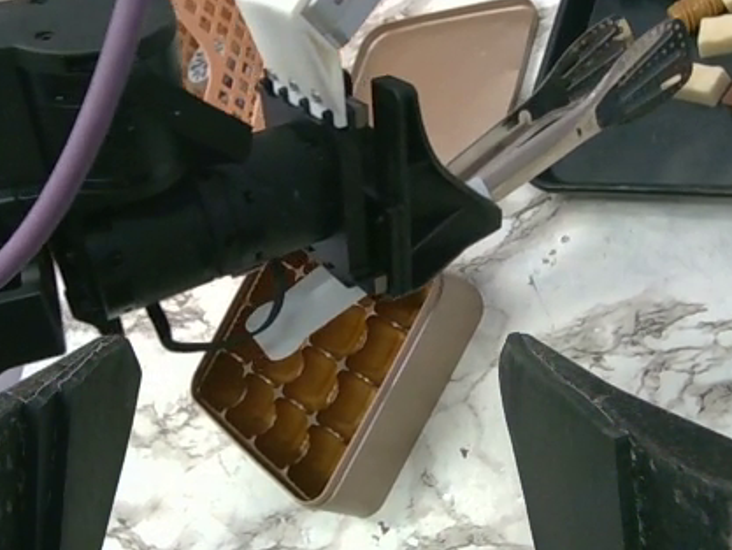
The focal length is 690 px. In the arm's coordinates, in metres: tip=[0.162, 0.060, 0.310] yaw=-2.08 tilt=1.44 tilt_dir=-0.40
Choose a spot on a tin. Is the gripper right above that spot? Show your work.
Tin: pixel (339, 382)
Spot straight below the gripper: (702, 527)
Gap right in the image ≈ -0.203 m
Gap up in the image ≈ 0.115 m
Image right, in the arm's axes = (cos(yaw), sin(yaw)) = (cos(-2.08), sin(-2.08)) = (-0.487, -0.873)
Image up, in the arm's axes = (-sin(yaw), cos(yaw)) = (0.873, -0.487)
Move = gap right × image right + gap up × image up = -0.203 × (-0.487, -0.873) + 0.115 × (0.873, -0.487) = (0.199, 0.121) m
Target = tip + move = (0.162, 0.060) + (0.199, 0.121) = (0.361, 0.181) m
Length of the move = √(0.199² + 0.121²) = 0.233 m
Lined up (within 0.02 m)? 0.233 ≥ 0.02, so no
